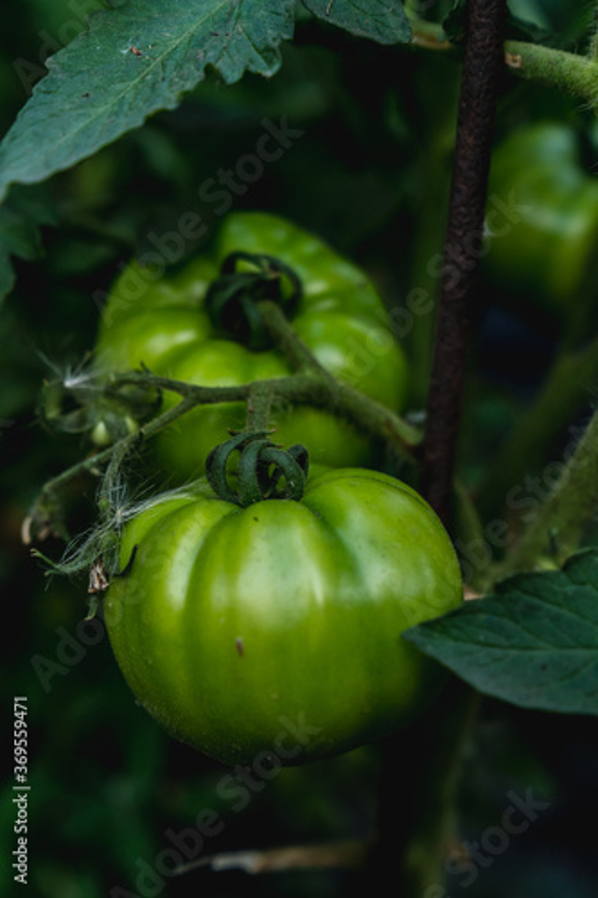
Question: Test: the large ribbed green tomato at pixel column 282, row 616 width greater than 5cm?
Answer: yes

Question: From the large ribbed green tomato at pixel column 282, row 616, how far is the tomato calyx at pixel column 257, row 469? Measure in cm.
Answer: 4.5cm

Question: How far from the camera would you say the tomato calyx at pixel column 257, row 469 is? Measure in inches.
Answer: 14.3in

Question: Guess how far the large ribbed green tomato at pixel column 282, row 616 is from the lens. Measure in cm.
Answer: 33.4cm

